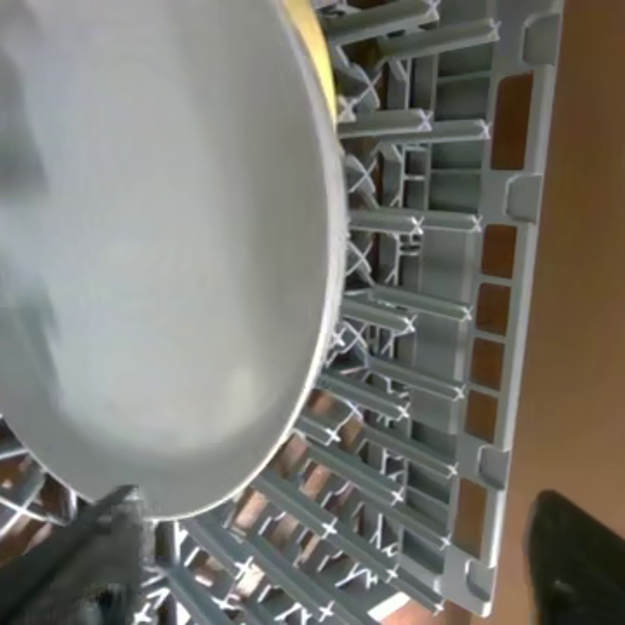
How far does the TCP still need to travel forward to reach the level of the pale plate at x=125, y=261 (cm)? around 10.7 cm
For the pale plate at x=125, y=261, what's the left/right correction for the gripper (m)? 0.069 m left
